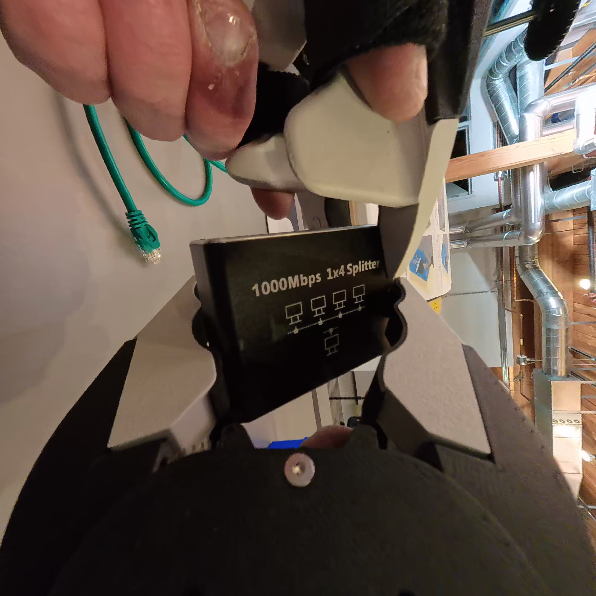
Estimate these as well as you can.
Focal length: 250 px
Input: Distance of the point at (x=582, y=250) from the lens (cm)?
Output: approx. 317 cm
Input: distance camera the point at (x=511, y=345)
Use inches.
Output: approx. 161 in
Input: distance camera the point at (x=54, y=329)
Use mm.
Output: approx. 136 mm
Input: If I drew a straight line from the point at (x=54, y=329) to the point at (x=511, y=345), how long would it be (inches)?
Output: approx. 214 in
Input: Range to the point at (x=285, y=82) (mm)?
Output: approx. 99 mm
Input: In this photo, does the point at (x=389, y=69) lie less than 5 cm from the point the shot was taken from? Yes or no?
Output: no
